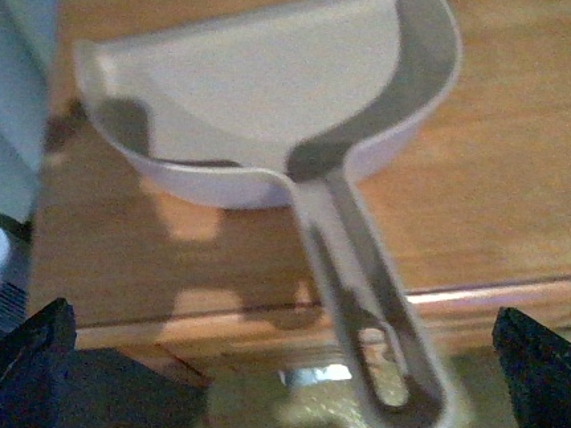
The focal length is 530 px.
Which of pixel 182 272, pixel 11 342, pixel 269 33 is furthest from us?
pixel 269 33

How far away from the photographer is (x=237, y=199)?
292 millimetres

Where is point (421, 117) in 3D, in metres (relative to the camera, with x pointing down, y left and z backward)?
(-0.048, -0.068, -0.272)

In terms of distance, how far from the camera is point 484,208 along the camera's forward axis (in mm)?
310

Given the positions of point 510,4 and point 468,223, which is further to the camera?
point 510,4

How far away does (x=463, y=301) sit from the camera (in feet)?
0.98

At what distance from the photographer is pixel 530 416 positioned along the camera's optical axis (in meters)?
0.10

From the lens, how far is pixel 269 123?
0.35m

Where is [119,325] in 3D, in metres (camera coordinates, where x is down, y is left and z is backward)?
(0.062, 0.092, -0.285)

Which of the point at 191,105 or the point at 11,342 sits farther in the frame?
the point at 191,105

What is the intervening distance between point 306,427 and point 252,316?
1.451ft

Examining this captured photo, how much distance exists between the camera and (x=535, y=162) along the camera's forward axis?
324 mm

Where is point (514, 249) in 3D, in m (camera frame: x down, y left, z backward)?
(0.019, -0.124, -0.300)

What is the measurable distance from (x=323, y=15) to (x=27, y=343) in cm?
34.8

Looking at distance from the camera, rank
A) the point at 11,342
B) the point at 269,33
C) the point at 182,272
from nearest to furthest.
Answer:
the point at 11,342
the point at 182,272
the point at 269,33

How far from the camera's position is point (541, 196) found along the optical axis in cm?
31.4

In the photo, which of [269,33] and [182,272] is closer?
[182,272]

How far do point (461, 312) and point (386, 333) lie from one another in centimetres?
8.7

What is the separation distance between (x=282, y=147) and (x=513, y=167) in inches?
5.38

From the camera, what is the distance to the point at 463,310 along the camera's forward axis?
0.31m

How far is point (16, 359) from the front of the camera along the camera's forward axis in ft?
0.25

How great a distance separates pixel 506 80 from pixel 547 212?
0.10 metres

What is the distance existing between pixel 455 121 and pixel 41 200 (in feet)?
0.86
